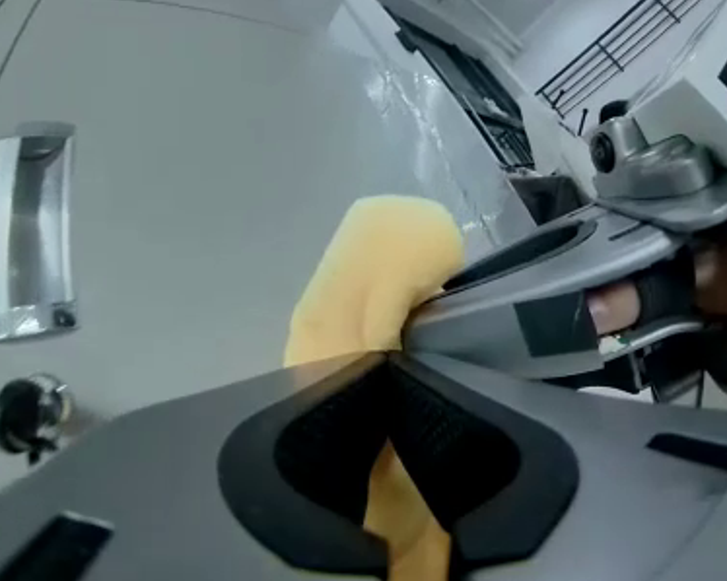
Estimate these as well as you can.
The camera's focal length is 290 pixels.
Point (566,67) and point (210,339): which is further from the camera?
My answer is point (566,67).
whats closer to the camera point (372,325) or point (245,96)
It's point (372,325).
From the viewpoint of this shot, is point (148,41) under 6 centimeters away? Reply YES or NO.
NO
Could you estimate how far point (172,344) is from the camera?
The depth is 12.4 centimeters.
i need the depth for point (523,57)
Close to 425.7 centimeters.
